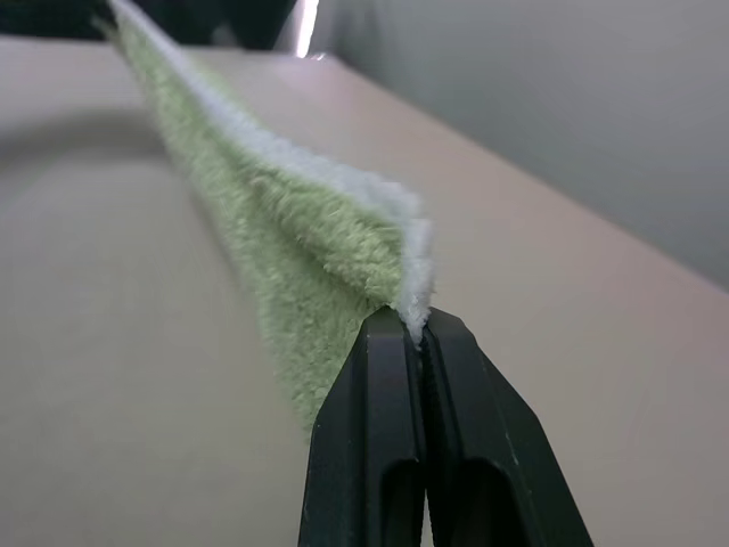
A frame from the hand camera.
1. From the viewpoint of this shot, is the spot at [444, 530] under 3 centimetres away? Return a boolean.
False
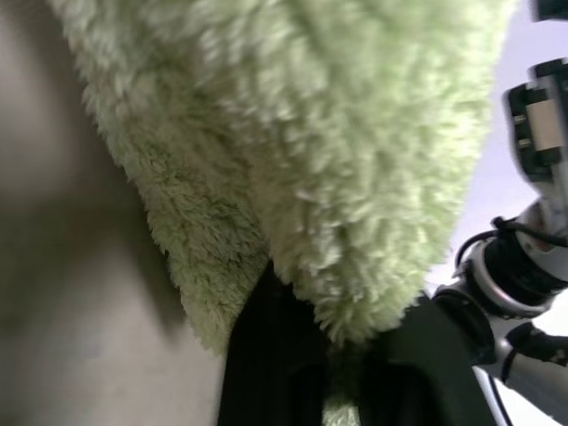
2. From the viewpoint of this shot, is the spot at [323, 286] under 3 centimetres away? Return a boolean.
False
